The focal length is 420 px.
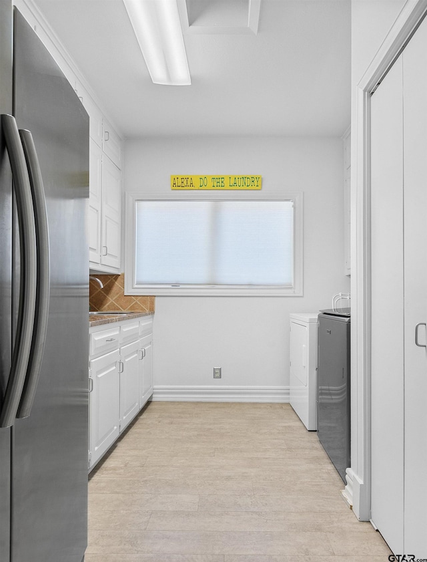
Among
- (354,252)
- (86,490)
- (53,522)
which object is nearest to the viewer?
(53,522)

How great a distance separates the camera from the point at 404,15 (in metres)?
1.49

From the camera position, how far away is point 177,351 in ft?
13.6

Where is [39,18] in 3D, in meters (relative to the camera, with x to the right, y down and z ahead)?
(-0.94, -1.42, 2.29)

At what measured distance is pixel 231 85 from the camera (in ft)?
10.2

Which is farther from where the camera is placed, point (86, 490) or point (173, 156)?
point (173, 156)

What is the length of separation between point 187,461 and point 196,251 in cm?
216

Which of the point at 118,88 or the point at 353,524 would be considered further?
the point at 118,88

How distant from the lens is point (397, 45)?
5.30 ft

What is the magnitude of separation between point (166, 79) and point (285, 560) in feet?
9.45

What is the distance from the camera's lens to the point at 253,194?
164 inches

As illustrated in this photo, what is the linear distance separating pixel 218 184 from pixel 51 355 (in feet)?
11.1

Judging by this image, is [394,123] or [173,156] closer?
[394,123]

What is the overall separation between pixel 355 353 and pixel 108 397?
1493mm

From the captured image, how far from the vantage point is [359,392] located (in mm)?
1952

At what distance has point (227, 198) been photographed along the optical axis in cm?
419

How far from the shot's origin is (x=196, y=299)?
418cm

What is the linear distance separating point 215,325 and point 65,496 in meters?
3.06

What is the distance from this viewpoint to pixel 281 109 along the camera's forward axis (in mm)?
3535

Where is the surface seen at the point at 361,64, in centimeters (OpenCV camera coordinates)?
(70, -102, 198)

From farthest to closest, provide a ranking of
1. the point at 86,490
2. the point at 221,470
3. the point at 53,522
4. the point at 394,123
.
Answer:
the point at 221,470, the point at 394,123, the point at 86,490, the point at 53,522

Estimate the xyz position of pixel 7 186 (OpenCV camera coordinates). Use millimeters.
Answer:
(-383, -175, 785)

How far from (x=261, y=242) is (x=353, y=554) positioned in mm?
2971
